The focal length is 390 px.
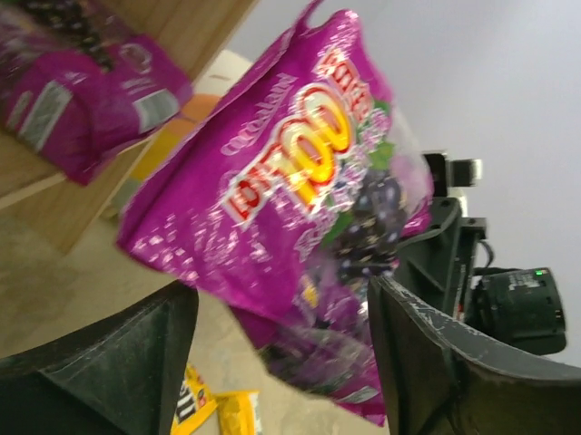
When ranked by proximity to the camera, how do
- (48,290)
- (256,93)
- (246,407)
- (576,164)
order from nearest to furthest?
(256,93), (48,290), (246,407), (576,164)

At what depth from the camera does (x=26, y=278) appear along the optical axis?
1.359ft

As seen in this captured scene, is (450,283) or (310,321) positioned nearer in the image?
(310,321)

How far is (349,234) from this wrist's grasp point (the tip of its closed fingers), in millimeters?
33

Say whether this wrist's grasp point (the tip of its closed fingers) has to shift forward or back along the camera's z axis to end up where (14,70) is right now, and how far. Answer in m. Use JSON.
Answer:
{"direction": "forward", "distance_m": 0.067}

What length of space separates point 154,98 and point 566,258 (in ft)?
2.10

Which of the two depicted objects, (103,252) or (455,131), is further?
(455,131)

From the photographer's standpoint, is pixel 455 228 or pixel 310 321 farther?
pixel 455 228

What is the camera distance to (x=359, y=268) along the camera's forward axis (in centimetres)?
15.8

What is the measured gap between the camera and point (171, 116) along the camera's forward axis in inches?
11.54

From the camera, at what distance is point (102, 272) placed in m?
0.48

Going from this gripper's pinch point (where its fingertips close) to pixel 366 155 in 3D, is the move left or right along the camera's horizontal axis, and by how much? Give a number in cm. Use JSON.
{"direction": "right", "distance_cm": 3.4}

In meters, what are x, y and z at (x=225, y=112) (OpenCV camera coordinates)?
(-0.021, -0.035, 0.130)

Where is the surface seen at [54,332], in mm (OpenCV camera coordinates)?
(-240, 116, 399)

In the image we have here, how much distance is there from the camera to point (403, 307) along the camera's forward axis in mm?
107

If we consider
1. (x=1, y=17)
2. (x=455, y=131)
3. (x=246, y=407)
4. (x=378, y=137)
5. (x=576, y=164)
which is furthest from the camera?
(x=455, y=131)

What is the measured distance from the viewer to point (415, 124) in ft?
2.44

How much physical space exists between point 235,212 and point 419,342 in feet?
0.22

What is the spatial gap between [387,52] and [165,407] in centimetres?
80.2

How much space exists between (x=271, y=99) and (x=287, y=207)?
3.8 cm

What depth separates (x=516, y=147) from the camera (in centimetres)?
64.0

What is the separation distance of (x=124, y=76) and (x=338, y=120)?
0.18m

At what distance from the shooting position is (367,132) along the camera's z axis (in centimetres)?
16.0

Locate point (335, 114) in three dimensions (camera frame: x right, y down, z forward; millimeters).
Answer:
(17, -39, 148)

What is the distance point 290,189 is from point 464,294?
18.5 cm

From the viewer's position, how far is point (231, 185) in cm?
12.5

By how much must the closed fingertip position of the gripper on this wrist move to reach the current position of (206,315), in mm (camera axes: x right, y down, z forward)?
(-114, 111, 400)
